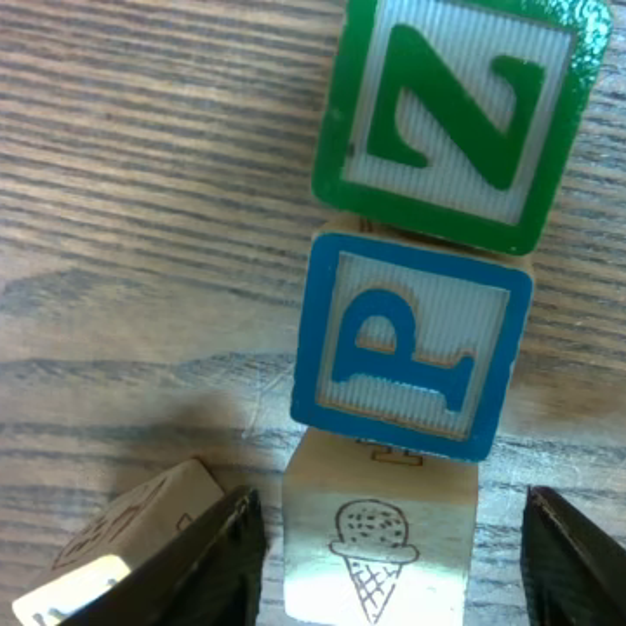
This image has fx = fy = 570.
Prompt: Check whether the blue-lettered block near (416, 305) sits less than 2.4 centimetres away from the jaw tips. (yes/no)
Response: No.

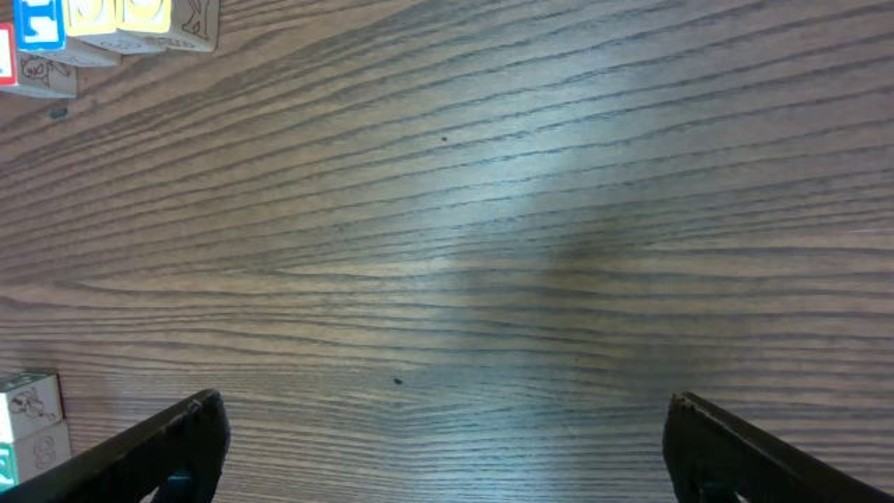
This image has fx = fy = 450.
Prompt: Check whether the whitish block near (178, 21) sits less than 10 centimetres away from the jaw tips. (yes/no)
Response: No.

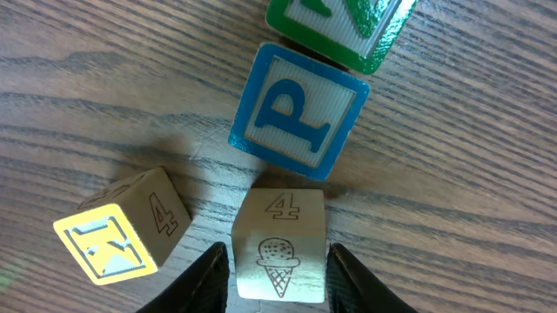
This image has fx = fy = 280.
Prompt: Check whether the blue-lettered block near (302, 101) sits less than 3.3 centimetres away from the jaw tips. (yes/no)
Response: No.

